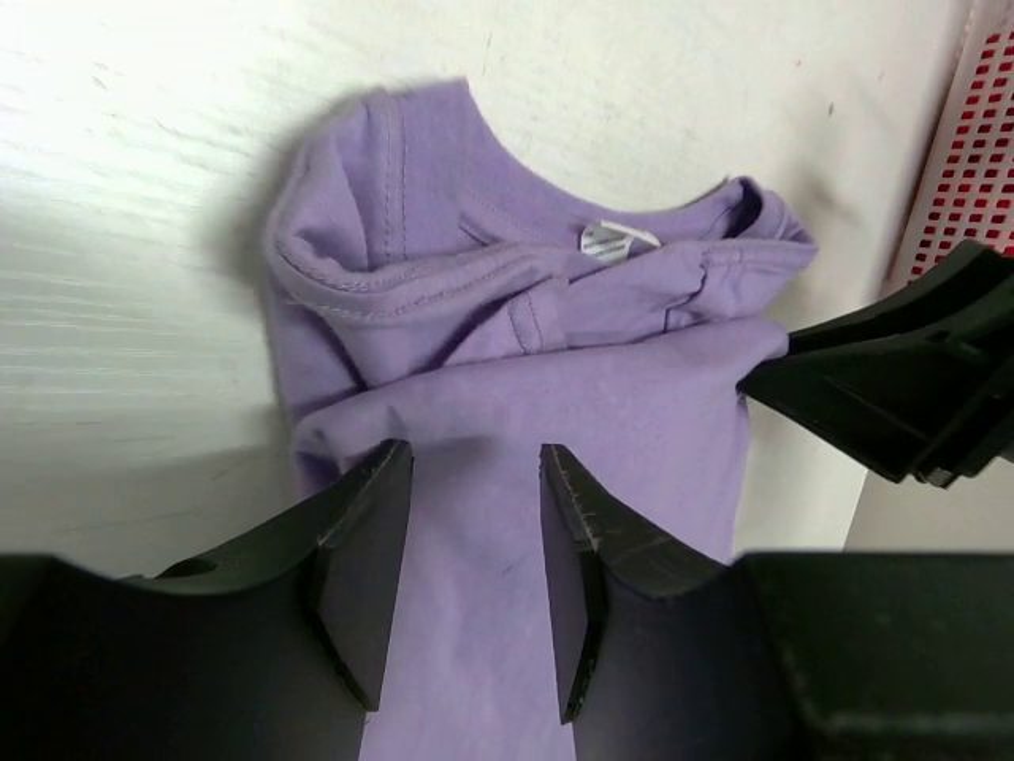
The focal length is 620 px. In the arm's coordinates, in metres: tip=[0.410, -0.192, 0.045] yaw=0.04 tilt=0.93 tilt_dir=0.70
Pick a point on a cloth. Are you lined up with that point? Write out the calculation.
Cloth: at (446, 321)
Spot straight below the gripper: (422, 433)
Gap right in the picture ≈ 0.012 m
Gap up in the picture ≈ 0.027 m
Picture right, in the arm's axes = (cos(yaw), sin(yaw)) = (cos(0.04), sin(0.04)) = (0.999, 0.040)
Picture up, in the arm's axes = (-sin(yaw), cos(yaw)) = (-0.040, 0.999)
Move = gap right × picture right + gap up × picture up = 0.012 × (0.999, 0.040) + 0.027 × (-0.040, 0.999) = (0.011, 0.027) m
Target = tip + move = (0.410, -0.192) + (0.011, 0.027) = (0.421, -0.165) m
Length of the move = √(0.011² + 0.027²) = 0.029 m
Lined up (within 0.02 m)? 0.029 ≥ 0.02, so no
